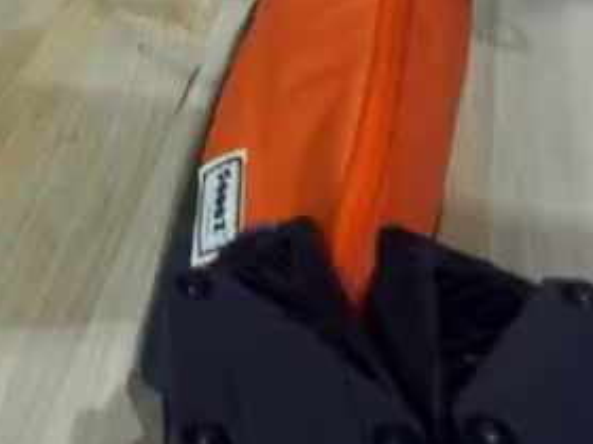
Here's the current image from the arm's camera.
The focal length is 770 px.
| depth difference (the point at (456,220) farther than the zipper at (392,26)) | 0.107 meters. |
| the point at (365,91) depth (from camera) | 0.217 meters. |
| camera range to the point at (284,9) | 0.262 meters. |
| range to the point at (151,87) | 0.319 meters. |
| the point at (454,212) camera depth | 0.336 meters. |
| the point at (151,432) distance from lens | 0.240 meters. |
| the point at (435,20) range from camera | 0.243 meters. |
